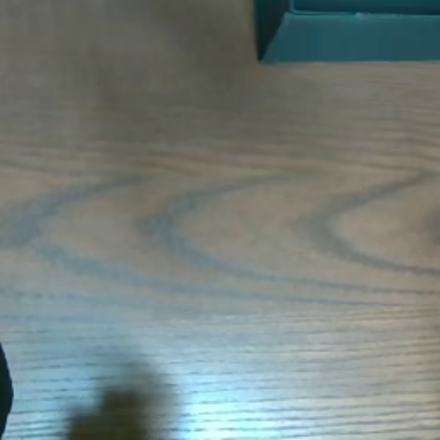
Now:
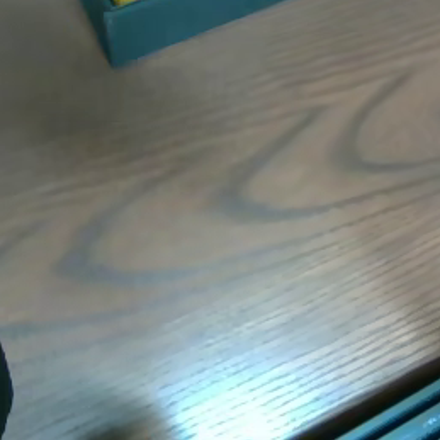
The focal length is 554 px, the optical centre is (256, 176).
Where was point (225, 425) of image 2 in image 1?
[233, 432]
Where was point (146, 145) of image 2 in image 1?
[262, 144]
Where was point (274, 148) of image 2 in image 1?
[376, 194]
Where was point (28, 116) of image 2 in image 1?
[168, 76]
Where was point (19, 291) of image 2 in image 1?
[100, 231]
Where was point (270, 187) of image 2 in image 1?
[359, 228]
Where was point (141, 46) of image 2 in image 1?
[295, 53]
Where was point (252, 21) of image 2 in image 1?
[400, 68]
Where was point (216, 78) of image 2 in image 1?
[347, 108]
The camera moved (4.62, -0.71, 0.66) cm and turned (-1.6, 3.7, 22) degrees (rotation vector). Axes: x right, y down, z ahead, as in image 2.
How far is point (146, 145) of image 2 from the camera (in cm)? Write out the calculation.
Match in image 1: (262, 144)
Lens distortion: small
Without the rotation = (262, 144) rotated by (1.6, -3.7, -22) degrees = (212, 136)
Parallax in x = 212 − 146 = 66 px
Pixels from centre = 212 − 256 = -44 px
Depth = (focal length × move right − pixels from centre × move ahead) ÷ parallax = (554 × 4.62 − (-44) × 0.66) ÷ 66 = (2559.48 − (-29.04)) ÷ 66 = 2588.52 ÷ 66 = 39.2 cm
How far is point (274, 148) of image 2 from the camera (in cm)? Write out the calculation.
Match in image 1: (376, 194)
Lens distortion: small
Without the rotation = (376, 194) rotated by (1.6, -3.7, -22) degrees = (335, 140)
Parallax in x = 335 − 274 = 61 px
Pixels from centre = 335 − 256 = 79 px
Depth = (focal length × move right − pixels from centre × move ahead) ÷ parallax = (554 × 4.62 − 79 × 0.66) ÷ 61 = (2559.48 − 52.14) ÷ 61 = 2507.34 ÷ 61 = 41.1 cm
